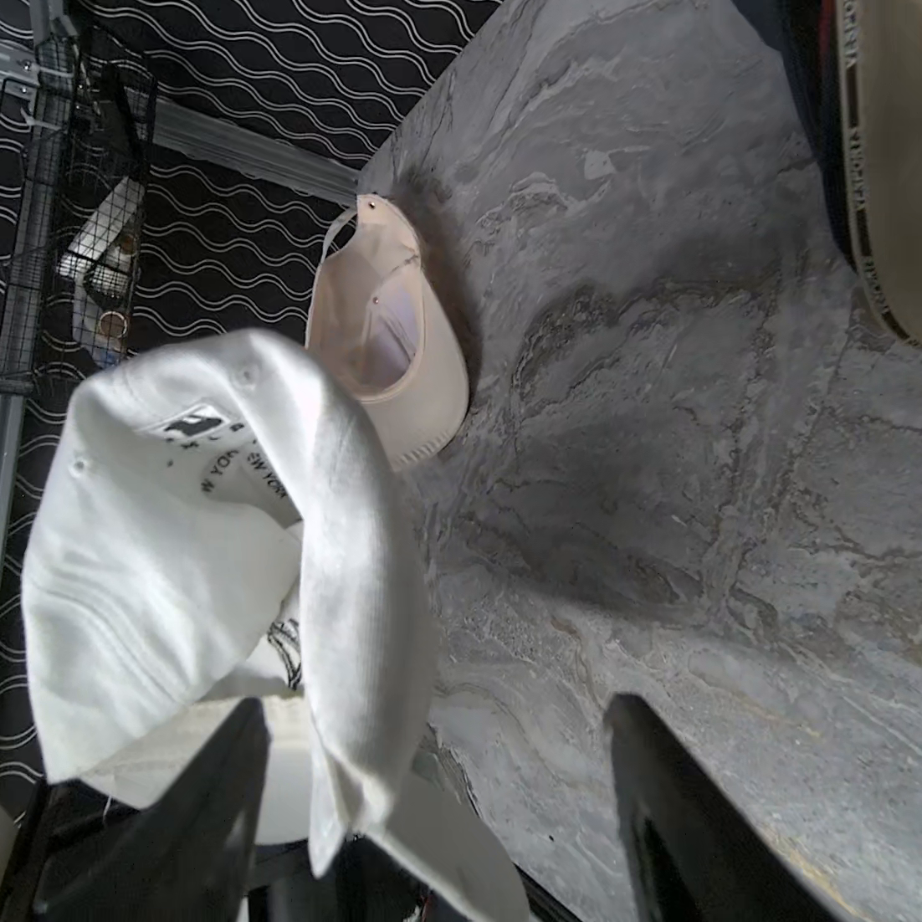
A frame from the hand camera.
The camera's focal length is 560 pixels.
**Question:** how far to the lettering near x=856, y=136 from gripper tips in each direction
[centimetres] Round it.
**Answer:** right: 11 cm, up: 8 cm and forward: 11 cm

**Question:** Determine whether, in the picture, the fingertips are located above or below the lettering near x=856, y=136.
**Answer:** below

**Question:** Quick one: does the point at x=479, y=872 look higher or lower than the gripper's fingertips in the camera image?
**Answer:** lower

